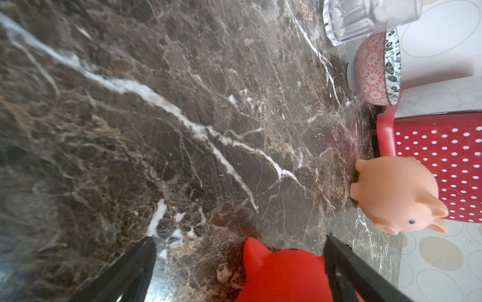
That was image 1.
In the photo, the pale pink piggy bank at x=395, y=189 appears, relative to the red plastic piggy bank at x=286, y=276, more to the right.
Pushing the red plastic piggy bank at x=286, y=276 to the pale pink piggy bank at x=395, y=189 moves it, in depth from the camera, farther
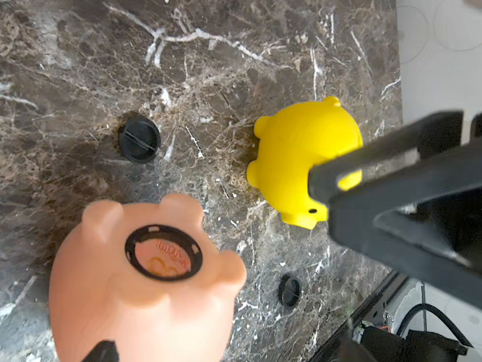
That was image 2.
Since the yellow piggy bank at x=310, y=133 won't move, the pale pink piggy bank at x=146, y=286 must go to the right in the image to meet it.
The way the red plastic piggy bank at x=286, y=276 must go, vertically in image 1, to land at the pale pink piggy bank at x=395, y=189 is up.
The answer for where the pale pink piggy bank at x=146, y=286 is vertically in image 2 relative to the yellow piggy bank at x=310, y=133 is down.
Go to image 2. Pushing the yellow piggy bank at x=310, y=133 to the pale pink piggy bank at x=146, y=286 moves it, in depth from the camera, closer
